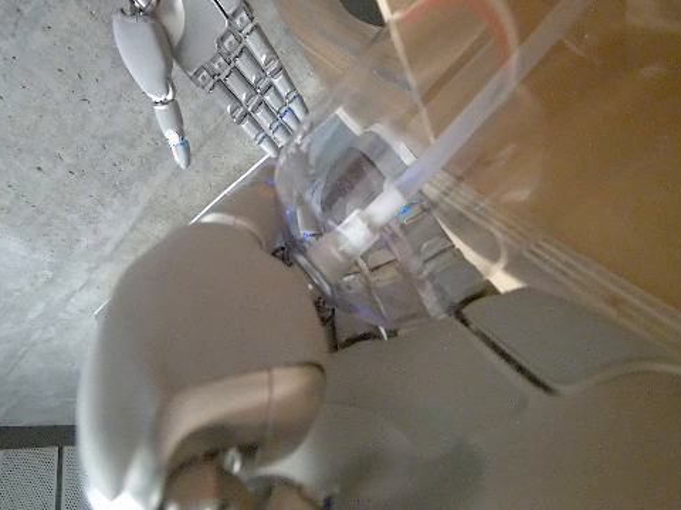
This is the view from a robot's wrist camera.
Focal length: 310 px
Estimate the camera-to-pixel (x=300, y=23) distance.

616 mm.

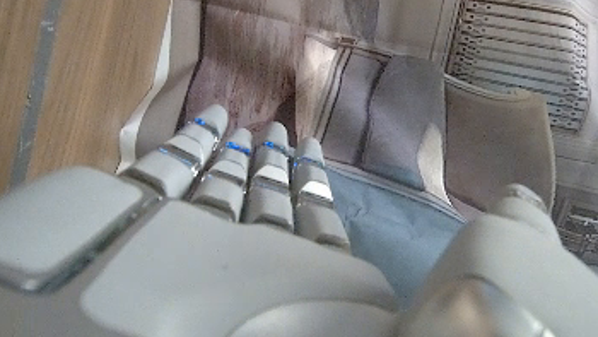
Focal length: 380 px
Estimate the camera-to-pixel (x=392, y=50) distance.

518 mm.

